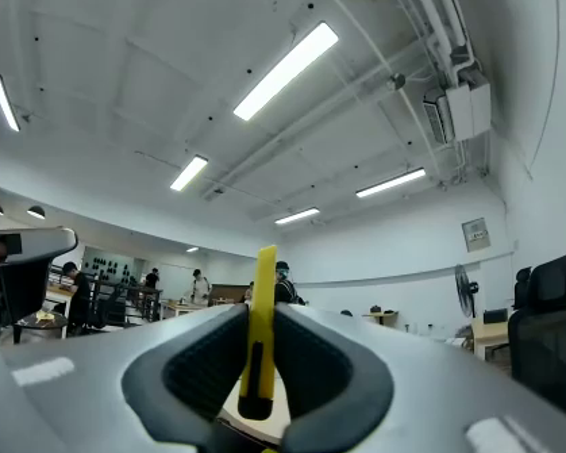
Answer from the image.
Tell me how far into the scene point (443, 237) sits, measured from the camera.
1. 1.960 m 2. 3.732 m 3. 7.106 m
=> 2
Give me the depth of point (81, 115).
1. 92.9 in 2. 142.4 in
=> 1
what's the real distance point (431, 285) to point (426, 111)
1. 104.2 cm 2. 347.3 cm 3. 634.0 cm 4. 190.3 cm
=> 2
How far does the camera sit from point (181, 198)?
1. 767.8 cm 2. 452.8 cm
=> 2
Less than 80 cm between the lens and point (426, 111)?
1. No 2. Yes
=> 1
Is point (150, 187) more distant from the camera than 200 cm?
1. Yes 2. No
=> 1
